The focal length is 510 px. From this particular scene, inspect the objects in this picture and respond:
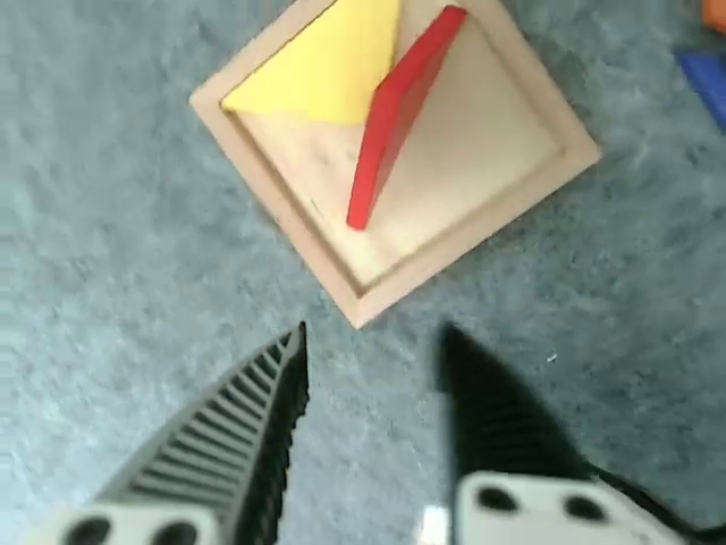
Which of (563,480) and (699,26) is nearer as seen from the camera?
(563,480)

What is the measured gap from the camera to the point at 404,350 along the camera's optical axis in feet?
0.760

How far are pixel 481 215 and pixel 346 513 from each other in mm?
156

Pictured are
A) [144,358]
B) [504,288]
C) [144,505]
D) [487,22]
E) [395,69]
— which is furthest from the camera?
[144,358]

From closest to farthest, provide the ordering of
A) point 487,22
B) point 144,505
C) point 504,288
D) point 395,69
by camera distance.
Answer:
point 144,505 < point 395,69 < point 487,22 < point 504,288

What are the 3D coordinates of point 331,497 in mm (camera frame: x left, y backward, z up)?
(14, -248, -108)

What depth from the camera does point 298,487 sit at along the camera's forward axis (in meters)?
0.250

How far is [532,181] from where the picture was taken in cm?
20.9

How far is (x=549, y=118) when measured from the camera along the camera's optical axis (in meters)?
0.205

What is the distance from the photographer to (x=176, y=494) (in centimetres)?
7.7

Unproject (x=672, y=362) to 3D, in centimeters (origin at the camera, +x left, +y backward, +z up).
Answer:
(-13.1, -21.6, -3.7)

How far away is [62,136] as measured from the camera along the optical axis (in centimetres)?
23.5

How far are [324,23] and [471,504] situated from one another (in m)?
0.190

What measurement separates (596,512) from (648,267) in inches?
6.54

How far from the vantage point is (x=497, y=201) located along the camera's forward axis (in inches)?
8.34

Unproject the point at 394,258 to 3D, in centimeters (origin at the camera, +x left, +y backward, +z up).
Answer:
(-1.4, -22.2, 0.7)

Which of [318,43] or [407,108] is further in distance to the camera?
[318,43]

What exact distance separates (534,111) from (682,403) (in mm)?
138

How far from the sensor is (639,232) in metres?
0.210

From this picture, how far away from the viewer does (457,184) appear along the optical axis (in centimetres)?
21.4

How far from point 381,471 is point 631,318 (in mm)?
130

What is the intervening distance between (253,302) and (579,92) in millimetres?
164

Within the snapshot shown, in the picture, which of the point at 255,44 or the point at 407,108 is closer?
the point at 407,108
